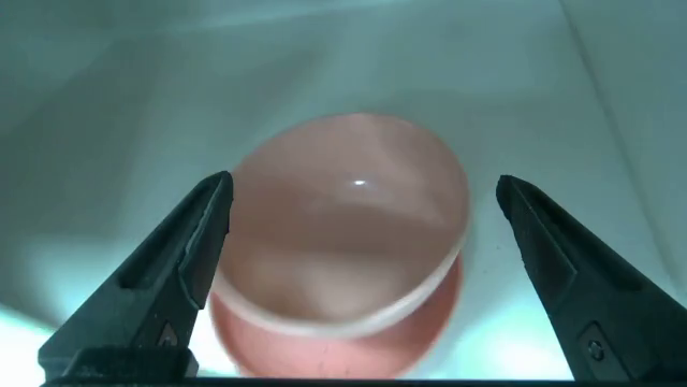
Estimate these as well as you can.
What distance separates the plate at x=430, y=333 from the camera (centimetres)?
20.4
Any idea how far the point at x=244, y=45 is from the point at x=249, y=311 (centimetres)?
47.1
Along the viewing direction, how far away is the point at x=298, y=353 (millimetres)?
213
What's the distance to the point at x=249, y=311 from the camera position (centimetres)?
18.5
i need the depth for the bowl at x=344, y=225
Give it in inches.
10.7
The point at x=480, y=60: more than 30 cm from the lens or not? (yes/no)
yes
